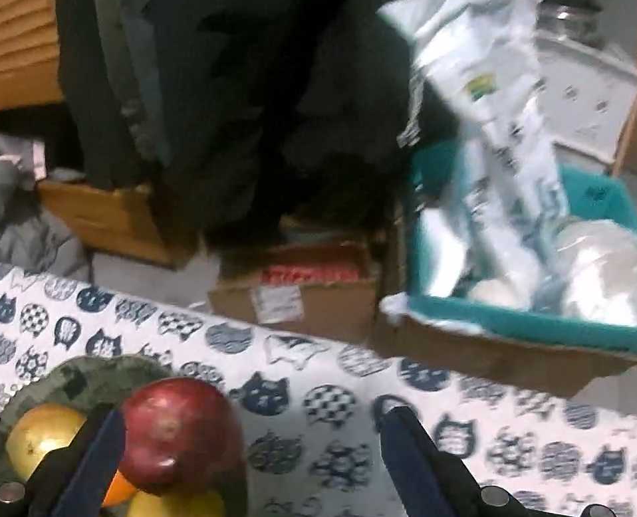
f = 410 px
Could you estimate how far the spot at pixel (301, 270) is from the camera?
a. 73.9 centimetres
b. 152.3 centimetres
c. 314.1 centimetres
a
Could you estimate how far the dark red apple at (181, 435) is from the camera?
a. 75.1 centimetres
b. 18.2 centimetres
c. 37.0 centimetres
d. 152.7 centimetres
b
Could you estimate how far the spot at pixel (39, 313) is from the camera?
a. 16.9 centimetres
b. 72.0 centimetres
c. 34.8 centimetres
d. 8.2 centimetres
c
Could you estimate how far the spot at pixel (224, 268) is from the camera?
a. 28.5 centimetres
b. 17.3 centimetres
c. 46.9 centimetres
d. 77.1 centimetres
d
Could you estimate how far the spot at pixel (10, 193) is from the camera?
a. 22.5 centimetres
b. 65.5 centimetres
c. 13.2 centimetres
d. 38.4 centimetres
b
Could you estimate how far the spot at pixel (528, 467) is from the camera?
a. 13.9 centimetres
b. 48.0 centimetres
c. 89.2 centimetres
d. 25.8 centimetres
d
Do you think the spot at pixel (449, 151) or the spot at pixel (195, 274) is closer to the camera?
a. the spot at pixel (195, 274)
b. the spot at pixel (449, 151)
b
